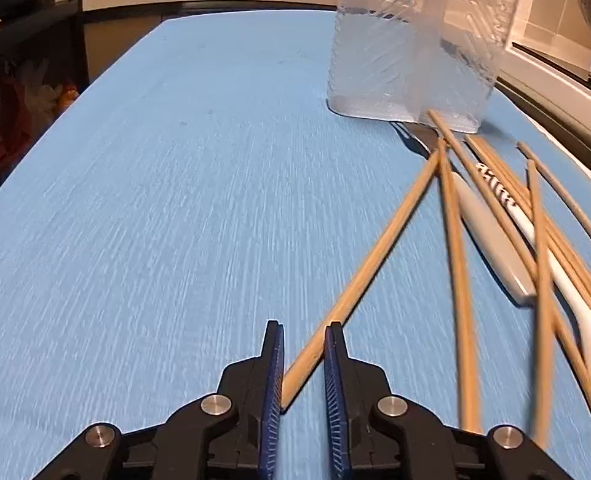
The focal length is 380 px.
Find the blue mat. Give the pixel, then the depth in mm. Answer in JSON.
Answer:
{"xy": [158, 232], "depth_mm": 170}

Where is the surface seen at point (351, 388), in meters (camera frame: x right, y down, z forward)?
(0.013, 0.034, 0.082)

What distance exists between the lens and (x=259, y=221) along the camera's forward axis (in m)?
0.183

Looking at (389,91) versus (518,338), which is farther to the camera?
(389,91)

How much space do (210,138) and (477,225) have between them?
0.174 m

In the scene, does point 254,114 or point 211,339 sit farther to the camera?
point 254,114

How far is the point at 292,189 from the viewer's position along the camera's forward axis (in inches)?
8.10

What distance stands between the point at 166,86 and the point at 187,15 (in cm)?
64.5

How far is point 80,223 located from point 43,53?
3.015 feet

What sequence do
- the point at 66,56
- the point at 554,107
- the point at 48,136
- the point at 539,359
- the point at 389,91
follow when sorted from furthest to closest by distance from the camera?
the point at 66,56 > the point at 554,107 > the point at 389,91 > the point at 48,136 > the point at 539,359

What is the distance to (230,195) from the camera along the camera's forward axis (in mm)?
197

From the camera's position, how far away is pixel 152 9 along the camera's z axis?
76.3 centimetres

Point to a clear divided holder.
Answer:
(422, 34)

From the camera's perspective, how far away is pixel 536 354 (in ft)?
0.435

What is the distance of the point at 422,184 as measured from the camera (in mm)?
213

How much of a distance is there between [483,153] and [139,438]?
0.940 feet

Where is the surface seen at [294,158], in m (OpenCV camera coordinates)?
(0.000, -0.051, 0.232)

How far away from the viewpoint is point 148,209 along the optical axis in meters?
0.182

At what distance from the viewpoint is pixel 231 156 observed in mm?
228
